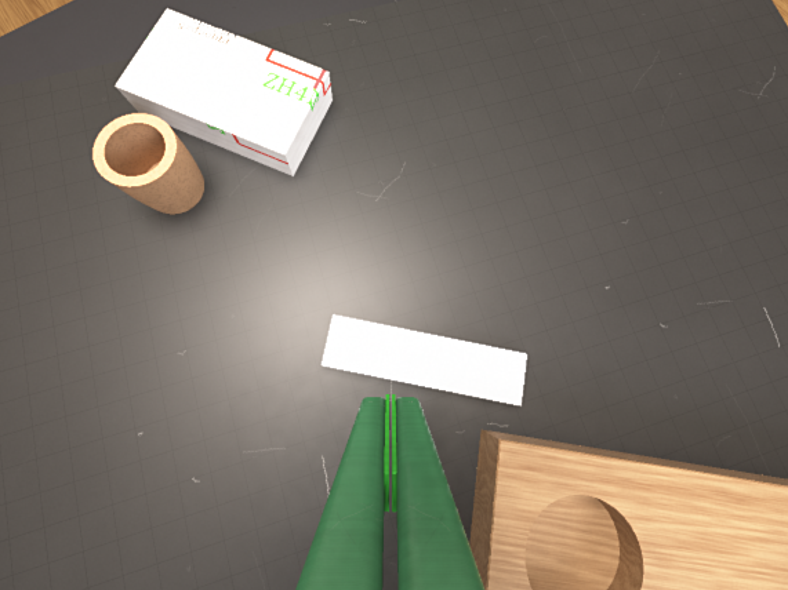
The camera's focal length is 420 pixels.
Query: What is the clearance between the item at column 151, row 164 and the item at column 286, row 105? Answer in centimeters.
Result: 1.1
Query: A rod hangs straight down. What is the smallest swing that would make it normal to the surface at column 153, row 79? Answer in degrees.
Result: 0
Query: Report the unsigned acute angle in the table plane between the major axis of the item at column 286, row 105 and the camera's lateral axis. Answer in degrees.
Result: 22
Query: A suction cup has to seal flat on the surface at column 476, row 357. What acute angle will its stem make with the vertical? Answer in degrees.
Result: 0
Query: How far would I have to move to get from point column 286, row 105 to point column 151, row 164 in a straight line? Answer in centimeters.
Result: 6.6
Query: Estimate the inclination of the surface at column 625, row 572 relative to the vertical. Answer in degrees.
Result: 0
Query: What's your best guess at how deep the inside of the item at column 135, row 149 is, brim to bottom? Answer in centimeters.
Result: 2.7
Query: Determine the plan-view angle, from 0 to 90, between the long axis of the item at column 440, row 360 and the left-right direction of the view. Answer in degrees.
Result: 11
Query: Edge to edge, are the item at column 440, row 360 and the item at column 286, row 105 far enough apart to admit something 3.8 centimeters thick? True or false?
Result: true
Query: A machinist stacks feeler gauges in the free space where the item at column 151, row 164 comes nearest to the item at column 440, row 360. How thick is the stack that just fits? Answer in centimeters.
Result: 8.0
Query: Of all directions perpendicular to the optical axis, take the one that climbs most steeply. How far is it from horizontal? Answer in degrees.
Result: 10
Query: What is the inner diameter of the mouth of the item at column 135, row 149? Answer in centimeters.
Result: 2.2
